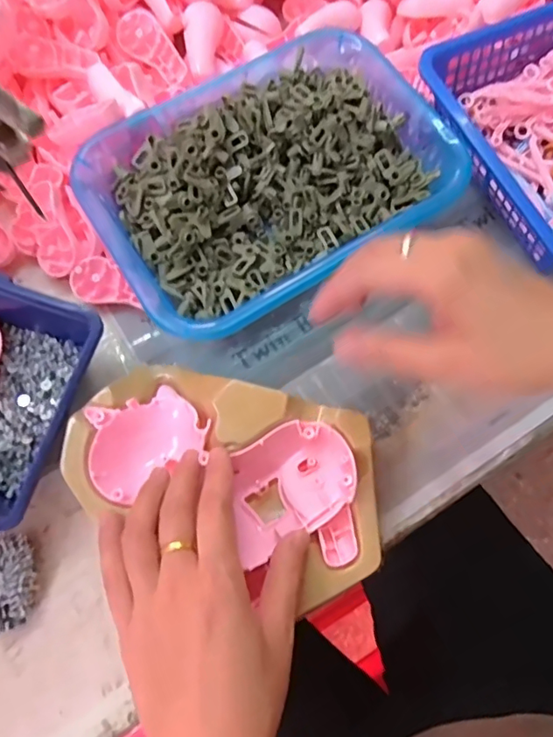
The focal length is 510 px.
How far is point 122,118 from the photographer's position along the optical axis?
367mm

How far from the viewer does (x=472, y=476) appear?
356 mm

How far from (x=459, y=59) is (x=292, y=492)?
1.177 ft

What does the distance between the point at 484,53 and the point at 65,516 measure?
18.55 inches

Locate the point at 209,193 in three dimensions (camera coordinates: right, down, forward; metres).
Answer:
(-0.049, -0.128, 0.376)

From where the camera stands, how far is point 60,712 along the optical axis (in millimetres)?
307

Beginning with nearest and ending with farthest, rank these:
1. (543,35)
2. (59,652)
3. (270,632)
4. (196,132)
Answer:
(270,632), (59,652), (196,132), (543,35)

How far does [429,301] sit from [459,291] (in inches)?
0.57

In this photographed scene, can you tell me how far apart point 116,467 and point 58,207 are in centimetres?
20.1

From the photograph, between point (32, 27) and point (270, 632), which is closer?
point (270, 632)

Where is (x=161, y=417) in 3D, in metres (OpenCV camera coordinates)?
(-0.075, 0.032, 0.336)

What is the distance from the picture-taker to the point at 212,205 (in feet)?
1.250

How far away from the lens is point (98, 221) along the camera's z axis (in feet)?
1.125

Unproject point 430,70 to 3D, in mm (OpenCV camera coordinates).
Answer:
(116, -224, 385)

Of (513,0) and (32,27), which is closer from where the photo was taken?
(32,27)

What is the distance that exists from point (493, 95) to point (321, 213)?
0.598 feet

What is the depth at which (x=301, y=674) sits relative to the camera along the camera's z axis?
48.6 cm

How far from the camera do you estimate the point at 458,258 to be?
237mm

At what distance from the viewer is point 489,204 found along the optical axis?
1.366 feet

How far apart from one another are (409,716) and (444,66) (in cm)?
56.6

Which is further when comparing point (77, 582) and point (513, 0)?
point (513, 0)

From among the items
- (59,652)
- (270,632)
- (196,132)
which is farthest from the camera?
(196,132)

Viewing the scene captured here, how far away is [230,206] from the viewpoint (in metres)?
0.385
